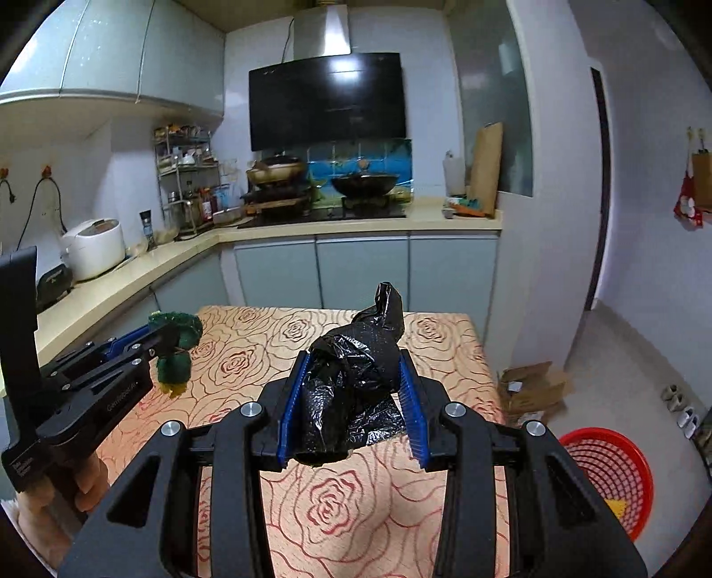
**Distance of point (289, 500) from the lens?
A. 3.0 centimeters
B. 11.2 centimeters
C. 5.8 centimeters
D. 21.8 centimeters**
D

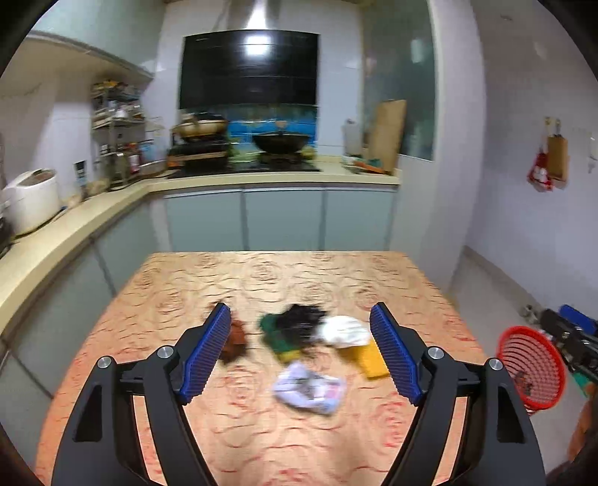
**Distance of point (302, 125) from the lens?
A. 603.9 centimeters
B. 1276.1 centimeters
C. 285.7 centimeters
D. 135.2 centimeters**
D

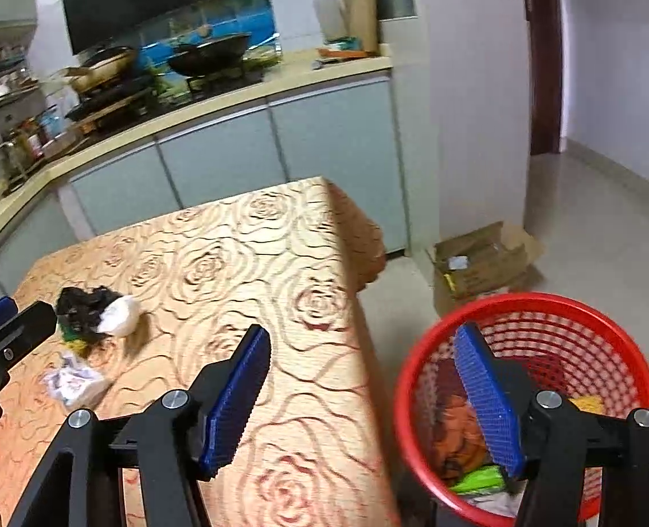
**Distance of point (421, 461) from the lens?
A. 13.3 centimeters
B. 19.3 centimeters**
B

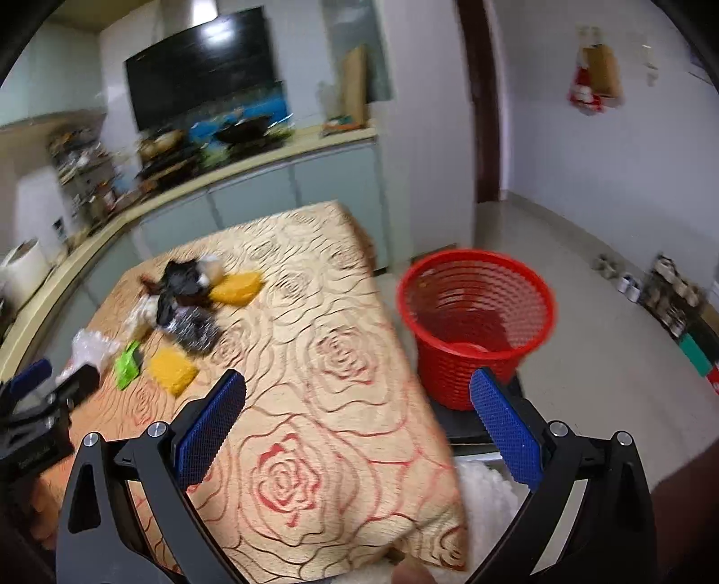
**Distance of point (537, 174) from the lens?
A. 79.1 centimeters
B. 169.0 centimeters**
B

